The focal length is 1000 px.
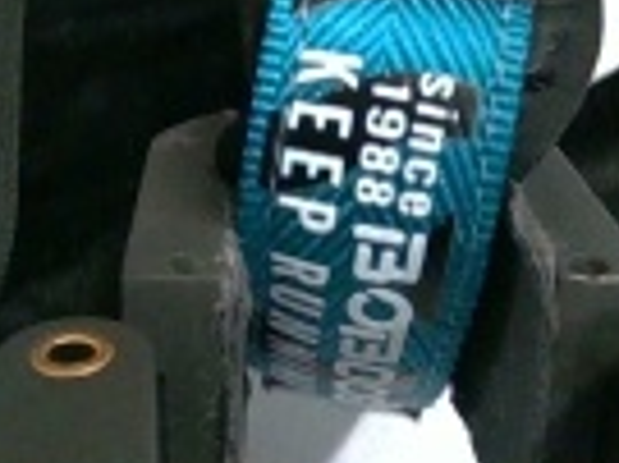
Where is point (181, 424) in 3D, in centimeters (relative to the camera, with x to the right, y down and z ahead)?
(-1.0, 1.5, 7.9)

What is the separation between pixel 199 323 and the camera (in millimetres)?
77

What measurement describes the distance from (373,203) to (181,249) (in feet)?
0.056

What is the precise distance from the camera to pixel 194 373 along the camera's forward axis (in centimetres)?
7.8

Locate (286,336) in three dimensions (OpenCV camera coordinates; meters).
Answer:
(-0.002, 0.009, 0.092)

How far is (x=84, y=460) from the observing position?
0.205 feet

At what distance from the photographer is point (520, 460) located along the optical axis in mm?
84

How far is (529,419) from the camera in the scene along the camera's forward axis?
0.268 feet

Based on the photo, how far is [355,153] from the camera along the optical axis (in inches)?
3.33

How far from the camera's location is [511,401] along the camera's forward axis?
3.38 inches

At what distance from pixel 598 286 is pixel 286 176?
27mm

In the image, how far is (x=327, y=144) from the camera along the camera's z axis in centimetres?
8.4

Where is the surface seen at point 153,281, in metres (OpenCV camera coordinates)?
(-0.012, 0.004, 0.077)

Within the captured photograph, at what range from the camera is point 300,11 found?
85mm
